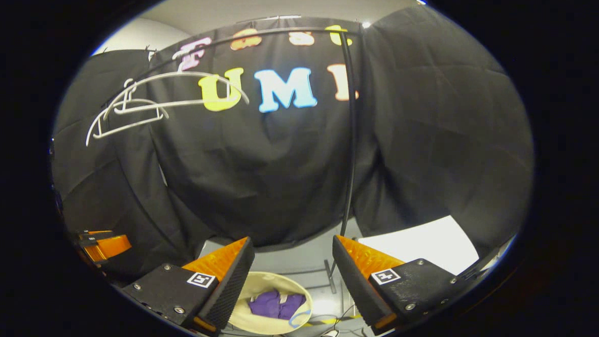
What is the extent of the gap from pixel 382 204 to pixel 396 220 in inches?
7.23

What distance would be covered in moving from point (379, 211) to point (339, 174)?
1.533ft

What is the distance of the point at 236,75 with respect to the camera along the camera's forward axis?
857 millimetres

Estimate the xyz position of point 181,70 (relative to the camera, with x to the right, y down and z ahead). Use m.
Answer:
(-0.882, -0.850, 0.765)

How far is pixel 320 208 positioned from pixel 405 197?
602mm

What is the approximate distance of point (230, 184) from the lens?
984 mm

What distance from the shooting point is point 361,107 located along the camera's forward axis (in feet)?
3.304

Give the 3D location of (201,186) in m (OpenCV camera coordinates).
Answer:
(-0.662, 0.137, 0.953)

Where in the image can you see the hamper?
[249, 285]

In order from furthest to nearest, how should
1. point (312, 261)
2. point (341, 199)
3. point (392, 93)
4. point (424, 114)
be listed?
point (341, 199)
point (312, 261)
point (392, 93)
point (424, 114)

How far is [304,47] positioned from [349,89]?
882mm

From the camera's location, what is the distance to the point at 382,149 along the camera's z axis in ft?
3.372

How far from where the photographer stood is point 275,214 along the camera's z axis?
1.060m

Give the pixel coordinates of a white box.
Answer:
(422,241)

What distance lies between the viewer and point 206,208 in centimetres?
104.5

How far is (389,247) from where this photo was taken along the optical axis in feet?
1.540

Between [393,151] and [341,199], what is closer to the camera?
[393,151]

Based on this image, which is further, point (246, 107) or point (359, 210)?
point (359, 210)

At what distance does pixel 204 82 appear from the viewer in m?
0.842
